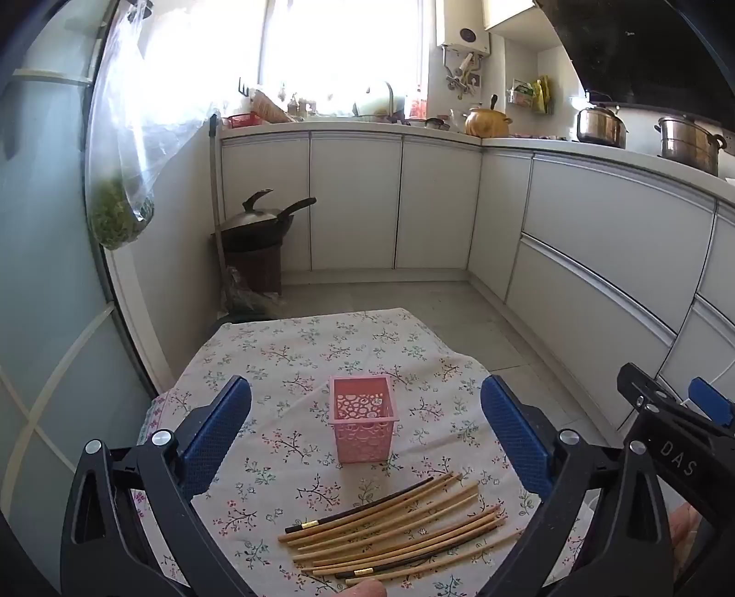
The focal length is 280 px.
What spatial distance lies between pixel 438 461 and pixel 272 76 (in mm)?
2058

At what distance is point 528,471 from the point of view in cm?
6.1

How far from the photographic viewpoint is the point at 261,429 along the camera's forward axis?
371 mm

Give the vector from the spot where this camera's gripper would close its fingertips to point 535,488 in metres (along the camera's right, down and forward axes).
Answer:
(0.046, 0.017, -0.076)

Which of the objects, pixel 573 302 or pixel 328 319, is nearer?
pixel 328 319

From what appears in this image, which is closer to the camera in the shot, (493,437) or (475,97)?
(493,437)

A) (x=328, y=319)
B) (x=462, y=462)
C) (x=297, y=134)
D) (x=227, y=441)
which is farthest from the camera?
(x=297, y=134)

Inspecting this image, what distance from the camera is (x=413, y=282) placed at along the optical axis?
1.441 meters

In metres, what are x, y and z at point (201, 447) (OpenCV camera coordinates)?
(-0.051, 0.045, 0.068)

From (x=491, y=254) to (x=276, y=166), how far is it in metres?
1.027

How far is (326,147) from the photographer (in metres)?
1.067

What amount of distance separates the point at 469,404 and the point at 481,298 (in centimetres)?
100.5

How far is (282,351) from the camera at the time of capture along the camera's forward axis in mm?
525

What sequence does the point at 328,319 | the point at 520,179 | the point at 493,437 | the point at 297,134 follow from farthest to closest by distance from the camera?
the point at 297,134
the point at 520,179
the point at 328,319
the point at 493,437

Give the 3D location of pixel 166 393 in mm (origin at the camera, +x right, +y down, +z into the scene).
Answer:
(-368, 170, 403)

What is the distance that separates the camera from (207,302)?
0.956 meters

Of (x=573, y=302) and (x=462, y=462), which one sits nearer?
(x=462, y=462)

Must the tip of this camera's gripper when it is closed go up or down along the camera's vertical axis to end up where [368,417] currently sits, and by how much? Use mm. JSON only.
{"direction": "down", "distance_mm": 117}

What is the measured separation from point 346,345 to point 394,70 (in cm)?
177.6

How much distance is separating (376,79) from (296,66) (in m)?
0.592

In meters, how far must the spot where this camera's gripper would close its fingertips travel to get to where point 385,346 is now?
0.432

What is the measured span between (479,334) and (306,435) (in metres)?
0.879

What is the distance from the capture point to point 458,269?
4.758ft

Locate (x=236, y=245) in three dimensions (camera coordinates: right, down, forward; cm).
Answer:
(-47.1, -19.6, 92.8)

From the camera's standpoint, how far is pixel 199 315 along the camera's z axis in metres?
0.880

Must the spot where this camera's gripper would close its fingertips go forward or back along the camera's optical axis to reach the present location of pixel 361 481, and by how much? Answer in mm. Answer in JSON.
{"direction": "forward", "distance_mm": 179}

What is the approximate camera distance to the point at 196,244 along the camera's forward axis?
85.9 centimetres
